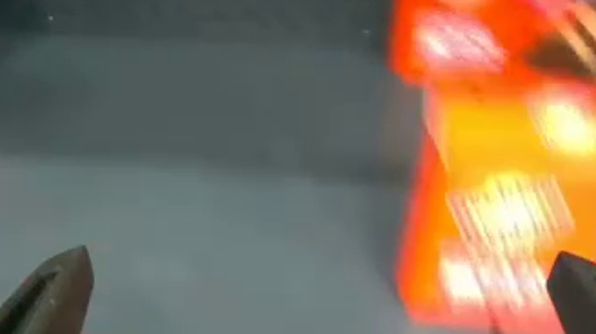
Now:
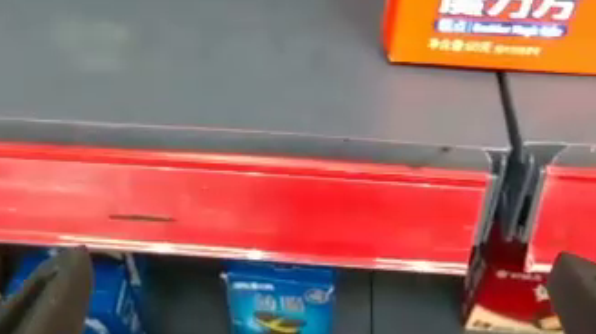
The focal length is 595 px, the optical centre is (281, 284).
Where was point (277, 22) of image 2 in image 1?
[317, 267]
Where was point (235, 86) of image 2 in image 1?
out of view
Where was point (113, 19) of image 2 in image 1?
[184, 258]
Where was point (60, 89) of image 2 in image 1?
out of view
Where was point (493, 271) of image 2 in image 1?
out of view
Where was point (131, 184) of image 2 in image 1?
out of view
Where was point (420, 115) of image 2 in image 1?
out of view
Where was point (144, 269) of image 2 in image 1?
out of view
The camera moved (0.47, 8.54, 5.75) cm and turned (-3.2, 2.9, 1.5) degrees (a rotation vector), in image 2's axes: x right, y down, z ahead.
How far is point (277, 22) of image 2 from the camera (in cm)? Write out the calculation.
In image 1: (317, 267)
Lens distortion: small
Without the rotation = (317, 267) rotated by (3.2, -2.9, -1.5) degrees = (286, 233)
Disparity in y = 233 - 22 = 211 px
Pixels from centre = 233 - 284 = -51 px
Depth = (focal length × move down - pixels from centre × move ahead) / disparity = (595 × 8.54 - (-51) × 5.75) / 211 = (5081.3 - (-293.25)) / 211 = 5374.55 / 211 = 25.5 cm
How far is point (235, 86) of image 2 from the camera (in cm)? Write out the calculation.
In image 1: out of view, so can't triangulate
Estimated depth ≈ 22.8 cm
